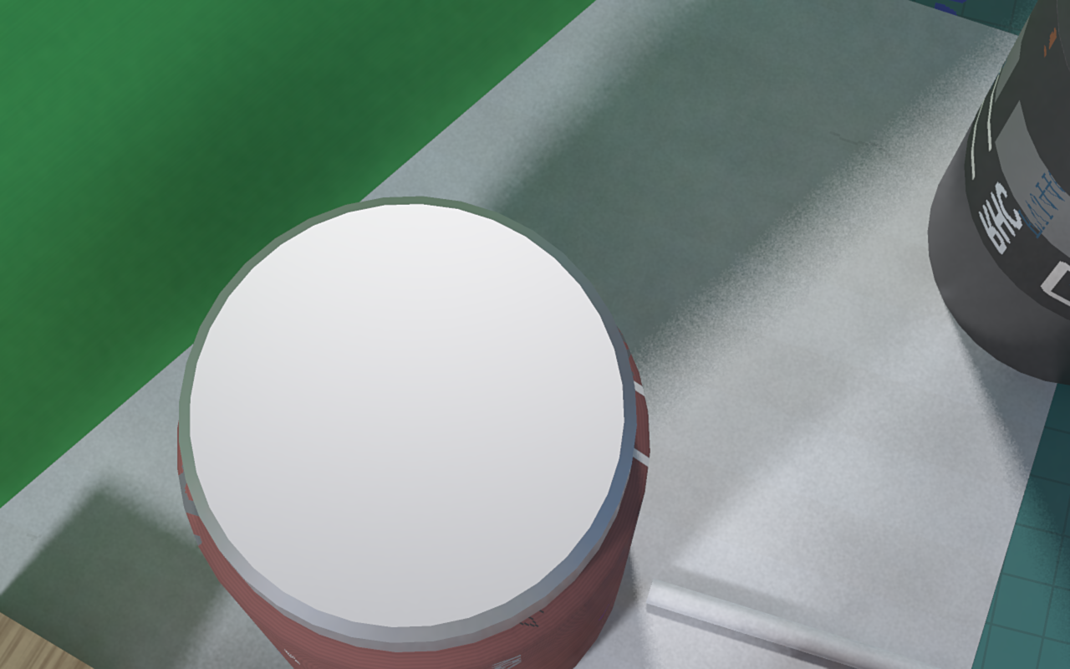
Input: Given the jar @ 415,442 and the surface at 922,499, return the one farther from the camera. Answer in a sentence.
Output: I'd go with the surface at 922,499.
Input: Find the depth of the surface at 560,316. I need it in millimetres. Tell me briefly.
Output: Looks like 334 millimeters.
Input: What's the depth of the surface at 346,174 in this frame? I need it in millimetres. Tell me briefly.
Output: 436 millimeters, roughly.
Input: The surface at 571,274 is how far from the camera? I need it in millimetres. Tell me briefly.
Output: Around 336 millimeters.
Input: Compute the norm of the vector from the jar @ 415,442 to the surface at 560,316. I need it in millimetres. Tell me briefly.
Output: Estimated: 29 millimeters.
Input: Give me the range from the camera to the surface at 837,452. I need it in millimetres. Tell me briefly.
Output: Approximately 442 millimeters.
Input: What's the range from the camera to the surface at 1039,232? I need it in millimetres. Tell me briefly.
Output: Approximately 384 millimeters.
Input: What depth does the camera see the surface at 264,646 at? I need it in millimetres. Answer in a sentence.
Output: That's 432 millimeters.
